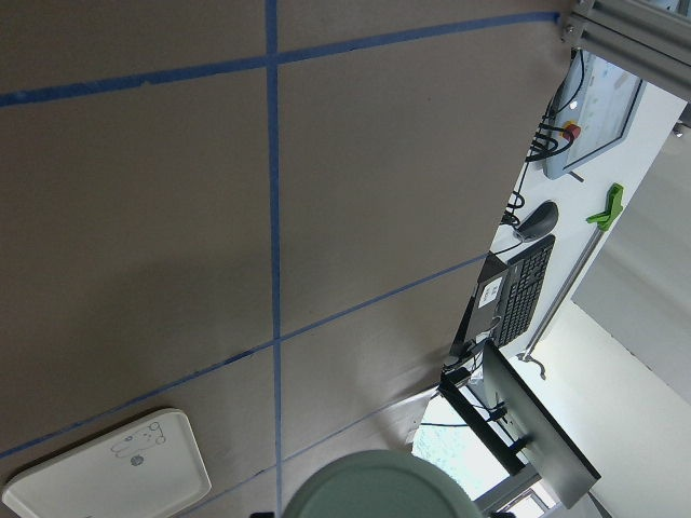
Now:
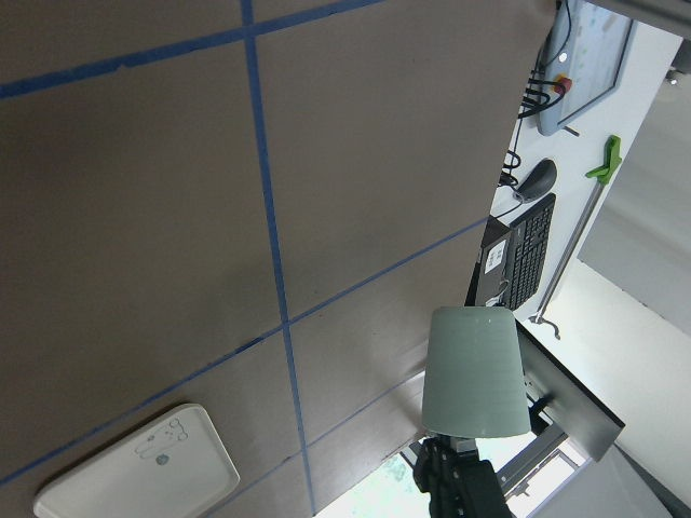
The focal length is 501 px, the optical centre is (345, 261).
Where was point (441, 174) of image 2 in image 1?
[444, 209]
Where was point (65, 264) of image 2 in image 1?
[67, 263]
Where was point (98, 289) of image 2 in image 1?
[96, 290]
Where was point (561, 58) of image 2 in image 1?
[572, 106]
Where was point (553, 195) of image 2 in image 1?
[552, 237]
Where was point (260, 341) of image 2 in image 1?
[249, 354]
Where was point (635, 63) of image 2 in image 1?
[645, 118]
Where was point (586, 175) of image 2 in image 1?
[587, 220]
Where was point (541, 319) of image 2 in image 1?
[528, 358]
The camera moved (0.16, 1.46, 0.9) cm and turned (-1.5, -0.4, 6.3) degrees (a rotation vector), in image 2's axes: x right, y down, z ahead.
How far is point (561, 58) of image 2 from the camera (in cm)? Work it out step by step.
Same point in image 1: (572, 106)
Lens distortion: small
With the camera's turn undone = (572, 106) rotated by (1.5, 0.4, -6.3) degrees = (559, 66)
Disparity in y = 66 - 58 = 8 px, too small to triangulate
Depth: about 82.3 cm
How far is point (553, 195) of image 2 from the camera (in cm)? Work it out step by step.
Same point in image 1: (552, 237)
Lens distortion: small
With the camera's turn undone = (552, 237) rotated by (1.5, 0.4, -6.3) degrees = (552, 201)
Disparity in y = 201 - 195 = 6 px, too small to triangulate
Depth: about 118.6 cm
